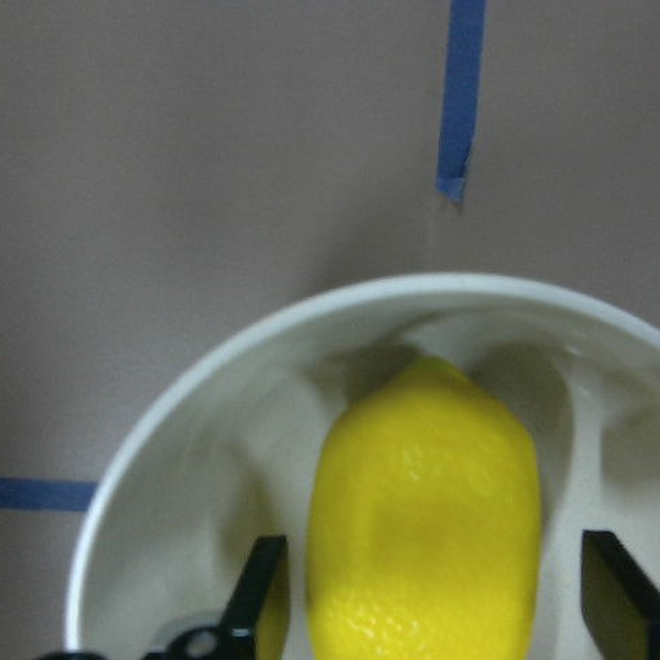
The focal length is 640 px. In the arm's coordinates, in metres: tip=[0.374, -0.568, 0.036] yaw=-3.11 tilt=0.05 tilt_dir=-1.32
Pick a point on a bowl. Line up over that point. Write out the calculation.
Bowl: pixel (655, 457)
Where the gripper would land: (432, 560)
Gap right in the picture ≈ 0.059 m
Gap up in the picture ≈ 0.023 m
Picture right, in the arm's axes = (cos(yaw), sin(yaw)) = (cos(-3.11), sin(-3.11)) = (-1.000, -0.032)
Picture up, in the arm's axes = (-sin(yaw), cos(yaw)) = (0.032, -1.000)
Move = gap right · picture right + gap up · picture up = 0.059 · (-1.000, -0.032) + 0.023 · (0.032, -1.000) = (-0.058, -0.025) m
Target = tip + move = (0.374, -0.568) + (-0.058, -0.025) = (0.316, -0.593) m
Length of the move = √((-0.058)² + (-0.025)²) = 0.063 m
Lined up before the move (within 0.02 m)? 0.063 ≥ 0.02, so no
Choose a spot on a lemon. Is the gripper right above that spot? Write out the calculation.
Lemon: pixel (424, 543)
Where the gripper would land: (432, 560)
Gap right in the picture ≈ -0.003 m
Gap up in the picture ≈ 0.014 m
Picture right, in the arm's axes = (cos(yaw), sin(yaw)) = (cos(-3.11), sin(-3.11)) = (-1.000, -0.032)
Picture up, in the arm's axes = (-sin(yaw), cos(yaw)) = (0.032, -1.000)
Move = gap right · picture right + gap up · picture up = -0.003 · (-1.000, -0.032) + 0.014 · (0.032, -1.000) = (0.003, -0.014) m
Target = tip + move = (0.374, -0.568) + (0.003, -0.014) = (0.377, -0.582) m
Length of the move = √(0.003² + (-0.014)²) = 0.014 m
Lined up (within 0.02 m)? 0.014 < 0.02, so yes
